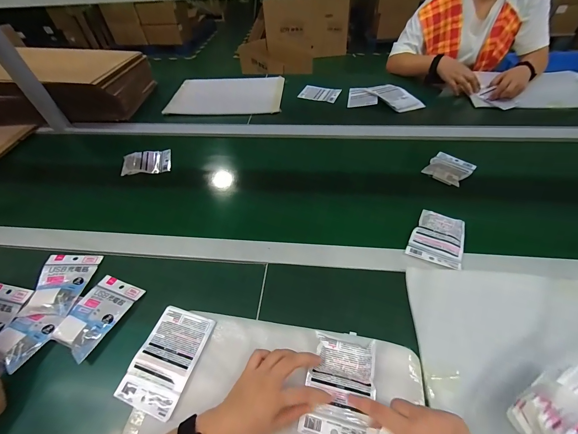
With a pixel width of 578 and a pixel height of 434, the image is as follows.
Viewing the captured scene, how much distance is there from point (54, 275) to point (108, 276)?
101 mm

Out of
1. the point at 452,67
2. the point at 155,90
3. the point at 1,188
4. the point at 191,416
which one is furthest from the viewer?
the point at 155,90

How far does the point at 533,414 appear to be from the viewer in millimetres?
317

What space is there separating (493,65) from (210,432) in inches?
54.72

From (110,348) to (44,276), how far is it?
7.50 inches

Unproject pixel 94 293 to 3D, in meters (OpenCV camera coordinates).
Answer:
(-0.366, 0.144, 0.503)

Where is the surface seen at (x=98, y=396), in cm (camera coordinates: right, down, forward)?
(-36.9, 34.9, 52.1)

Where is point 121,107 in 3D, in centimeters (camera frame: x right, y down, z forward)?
(-55.8, -36.4, 89.4)

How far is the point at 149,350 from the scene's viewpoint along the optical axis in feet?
1.412

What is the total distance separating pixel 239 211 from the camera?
1057 mm

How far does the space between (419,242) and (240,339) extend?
0.390 m

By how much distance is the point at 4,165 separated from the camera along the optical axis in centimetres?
80.5

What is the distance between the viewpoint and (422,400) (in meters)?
0.375

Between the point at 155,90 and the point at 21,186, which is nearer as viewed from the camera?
the point at 21,186

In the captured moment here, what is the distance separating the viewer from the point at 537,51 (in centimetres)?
93.5

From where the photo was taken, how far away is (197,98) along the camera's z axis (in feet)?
3.240

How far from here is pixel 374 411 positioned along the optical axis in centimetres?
33.3

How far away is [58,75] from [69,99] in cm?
10.8

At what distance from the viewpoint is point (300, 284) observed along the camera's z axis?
2.026 feet

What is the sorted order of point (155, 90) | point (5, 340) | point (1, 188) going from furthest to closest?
point (155, 90) > point (1, 188) > point (5, 340)

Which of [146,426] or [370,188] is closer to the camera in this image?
[146,426]

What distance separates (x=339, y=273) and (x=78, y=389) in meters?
0.551
